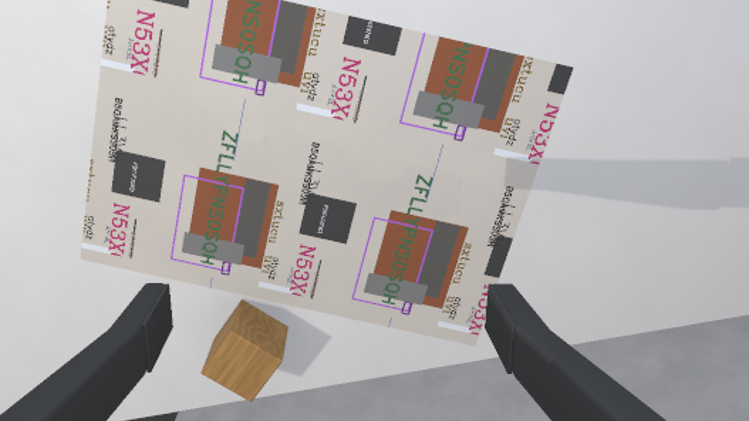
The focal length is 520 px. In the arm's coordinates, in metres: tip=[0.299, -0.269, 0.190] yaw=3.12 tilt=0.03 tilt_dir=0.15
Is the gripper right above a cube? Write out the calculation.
Cube: at (246, 350)
Spot straight below the gripper: (335, 156)
Gap right in the picture ≈ -0.058 m
Gap up in the picture ≈ -0.123 m
Picture right, in the arm's axes = (cos(yaw), sin(yaw)) = (cos(3.12), sin(3.12)) = (-1.000, 0.022)
Picture up, in the arm's axes = (-sin(yaw), cos(yaw)) = (-0.022, -1.000)
Move = gap right × picture right + gap up × picture up = -0.058 × (-1.000, 0.022) + (-0.123) × (-0.022, -1.000) = (0.061, 0.122) m
Target = tip + move = (0.299, -0.269) + (0.061, 0.122) = (0.360, -0.147) m
Length of the move = √(0.061² + 0.122²) = 0.136 m
Lined up (within 0.02 m)? 0.136 ≥ 0.02, so no
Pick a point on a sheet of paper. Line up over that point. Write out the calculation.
Sheet of paper: at (310, 154)
Spot straight below the gripper: (335, 156)
Gap right in the picture ≈ -0.016 m
Gap up in the picture ≈ 0.002 m
Picture right, in the arm's axes = (cos(yaw), sin(yaw)) = (cos(3.12), sin(3.12)) = (-1.000, 0.022)
Picture up, in the arm's axes = (-sin(yaw), cos(yaw)) = (-0.022, -1.000)
Move = gap right × picture right + gap up × picture up = -0.016 × (-1.000, 0.022) + 0.002 × (-0.022, -1.000) = (0.016, -0.002) m
Target = tip + move = (0.299, -0.269) + (0.016, -0.002) = (0.315, -0.271) m
Length of the move = √(0.016² + (-0.002)²) = 0.016 m
Lined up before moving (within 0.02 m)? 0.016 < 0.02, so yes
